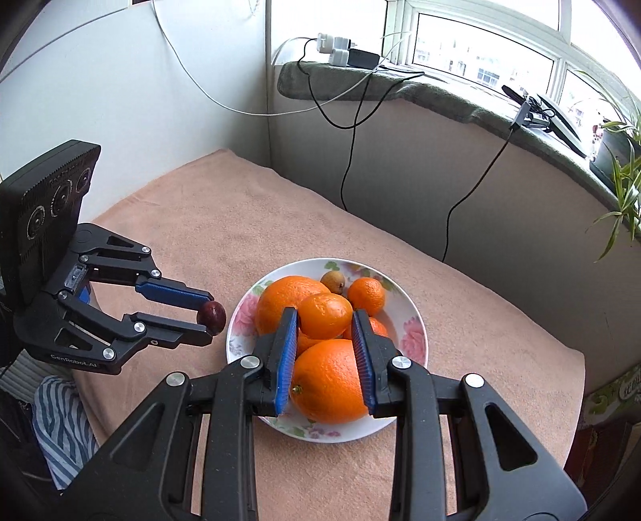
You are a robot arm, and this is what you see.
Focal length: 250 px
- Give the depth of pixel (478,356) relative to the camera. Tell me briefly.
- Pixel (478,356) is at a depth of 21.2 centimeters.
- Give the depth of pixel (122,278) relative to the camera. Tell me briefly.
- Pixel (122,278) is at a depth of 13.7 centimeters.
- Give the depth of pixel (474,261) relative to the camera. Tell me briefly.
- Pixel (474,261) is at a depth of 39.8 centimeters.
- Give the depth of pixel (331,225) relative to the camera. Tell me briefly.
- Pixel (331,225) is at a depth of 34.1 centimeters.
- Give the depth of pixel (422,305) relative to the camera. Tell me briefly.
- Pixel (422,305) is at a depth of 25.8 centimeters.
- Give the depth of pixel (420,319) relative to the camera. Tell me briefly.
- Pixel (420,319) is at a depth of 21.1 centimeters.
